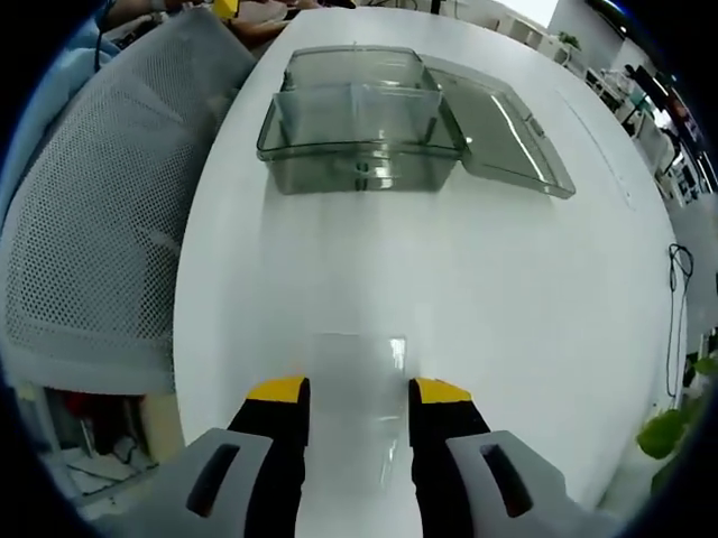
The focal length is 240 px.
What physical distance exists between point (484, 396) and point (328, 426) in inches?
3.77

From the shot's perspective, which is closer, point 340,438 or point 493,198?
point 340,438

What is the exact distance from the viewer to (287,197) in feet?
0.498

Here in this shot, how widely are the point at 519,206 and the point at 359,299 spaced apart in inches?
5.84

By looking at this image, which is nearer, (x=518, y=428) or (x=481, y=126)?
(x=518, y=428)

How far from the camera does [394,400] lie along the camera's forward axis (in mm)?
119

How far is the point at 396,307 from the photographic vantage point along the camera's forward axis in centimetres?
13.3

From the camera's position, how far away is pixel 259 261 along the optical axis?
13.9 centimetres

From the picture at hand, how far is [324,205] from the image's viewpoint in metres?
0.150

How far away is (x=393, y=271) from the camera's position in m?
0.139

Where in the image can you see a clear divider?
[357, 356]

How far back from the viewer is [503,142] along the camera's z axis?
0.459 ft

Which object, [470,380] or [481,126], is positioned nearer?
[470,380]

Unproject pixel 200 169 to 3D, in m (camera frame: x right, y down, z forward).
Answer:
(-0.177, -0.117, 0.202)

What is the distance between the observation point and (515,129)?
14.8cm

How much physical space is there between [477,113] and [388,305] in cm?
17.4

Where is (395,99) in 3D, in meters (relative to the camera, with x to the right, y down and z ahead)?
(0.024, -0.116, 0.124)

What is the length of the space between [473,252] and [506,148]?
0.091 meters
